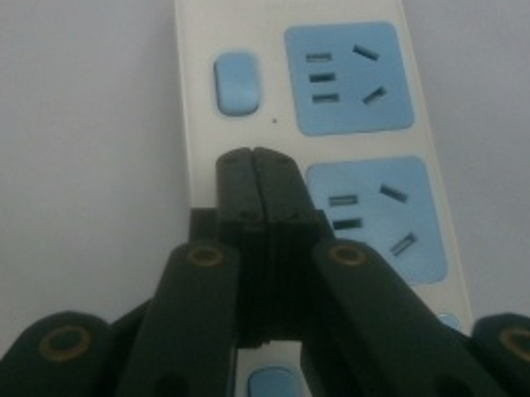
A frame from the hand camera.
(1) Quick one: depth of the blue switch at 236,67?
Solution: around 12.6 cm
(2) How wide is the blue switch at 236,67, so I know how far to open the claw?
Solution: around 1.2 cm
